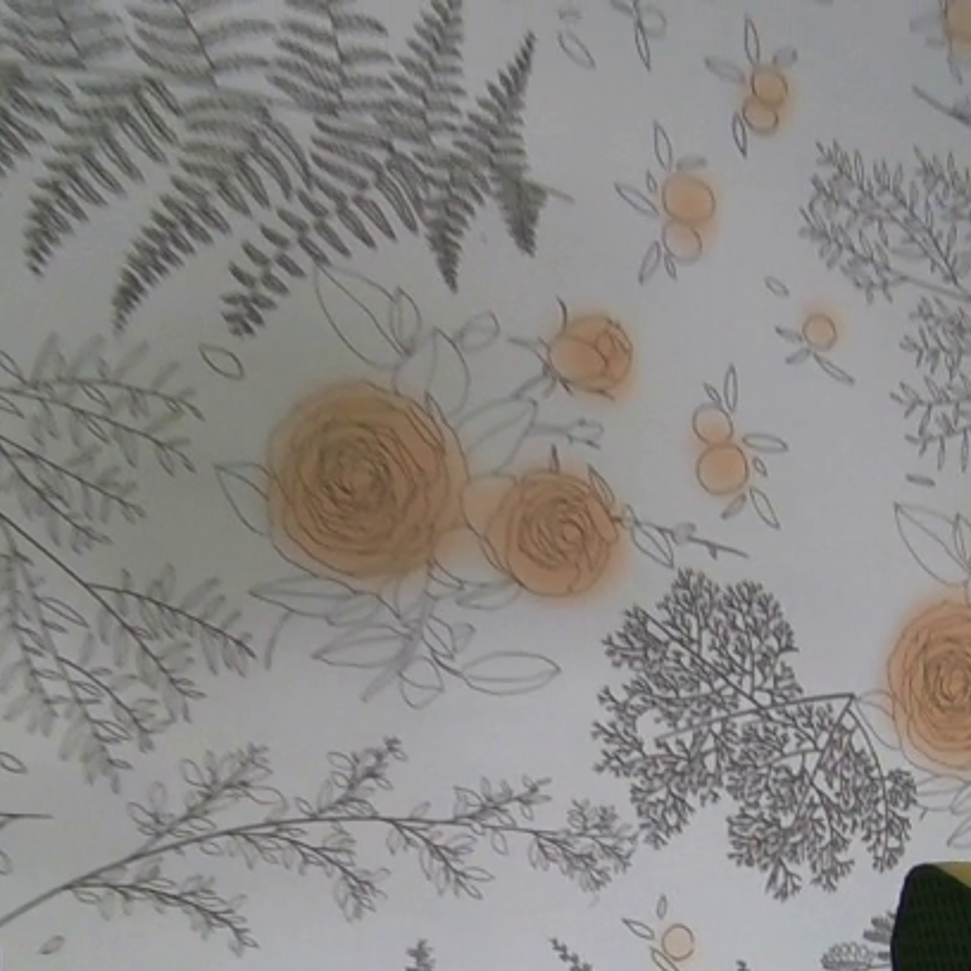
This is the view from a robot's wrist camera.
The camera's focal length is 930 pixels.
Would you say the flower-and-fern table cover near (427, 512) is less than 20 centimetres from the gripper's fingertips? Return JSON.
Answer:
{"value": true}
